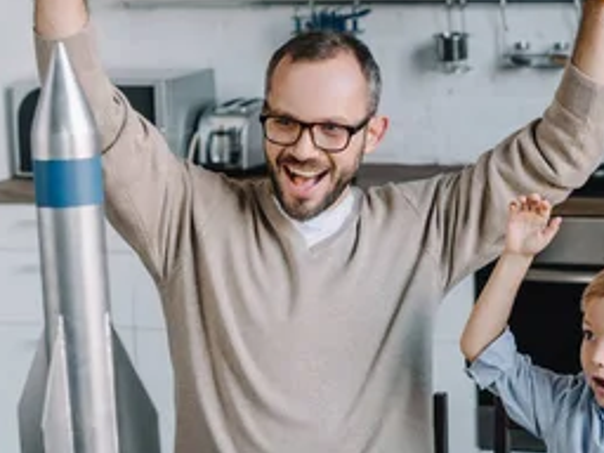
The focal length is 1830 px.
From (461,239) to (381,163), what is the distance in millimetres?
2517

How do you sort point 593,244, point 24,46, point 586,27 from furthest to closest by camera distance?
point 24,46, point 593,244, point 586,27

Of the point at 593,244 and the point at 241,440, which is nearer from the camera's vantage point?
the point at 241,440

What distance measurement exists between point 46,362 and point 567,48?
3.41 meters

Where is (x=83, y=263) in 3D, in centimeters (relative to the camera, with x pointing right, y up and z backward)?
(-23, -4, -191)

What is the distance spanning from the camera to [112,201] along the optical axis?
273cm

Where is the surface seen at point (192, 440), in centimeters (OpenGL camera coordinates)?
(-17, -32, -278)

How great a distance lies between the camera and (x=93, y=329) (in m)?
1.92

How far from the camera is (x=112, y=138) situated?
2671 mm

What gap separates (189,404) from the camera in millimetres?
2788

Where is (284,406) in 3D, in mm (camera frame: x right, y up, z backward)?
(-26, -268, -2715)

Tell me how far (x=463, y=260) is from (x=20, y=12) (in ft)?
9.77

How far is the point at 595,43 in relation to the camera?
2630 mm

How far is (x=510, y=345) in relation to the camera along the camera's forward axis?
270cm

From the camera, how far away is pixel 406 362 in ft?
9.03

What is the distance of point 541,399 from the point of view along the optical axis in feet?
8.97

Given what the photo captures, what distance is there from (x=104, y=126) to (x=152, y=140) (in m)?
0.12

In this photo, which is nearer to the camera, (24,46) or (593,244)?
(593,244)

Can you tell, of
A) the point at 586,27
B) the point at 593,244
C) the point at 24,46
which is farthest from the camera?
the point at 24,46

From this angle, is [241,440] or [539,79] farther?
[539,79]

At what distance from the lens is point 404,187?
2874 millimetres

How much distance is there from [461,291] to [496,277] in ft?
6.83

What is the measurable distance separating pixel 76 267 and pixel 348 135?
85 cm
